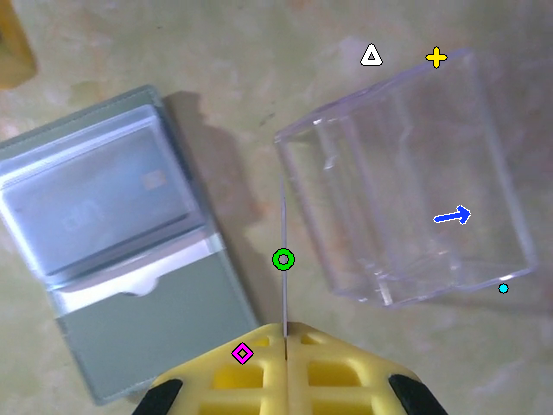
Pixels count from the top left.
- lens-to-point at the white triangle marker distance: 8 inches
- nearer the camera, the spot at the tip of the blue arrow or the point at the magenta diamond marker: the point at the magenta diamond marker
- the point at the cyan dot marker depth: 9 inches
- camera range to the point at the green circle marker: 8 inches
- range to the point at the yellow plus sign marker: 8 inches
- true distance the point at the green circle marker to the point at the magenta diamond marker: 5 inches
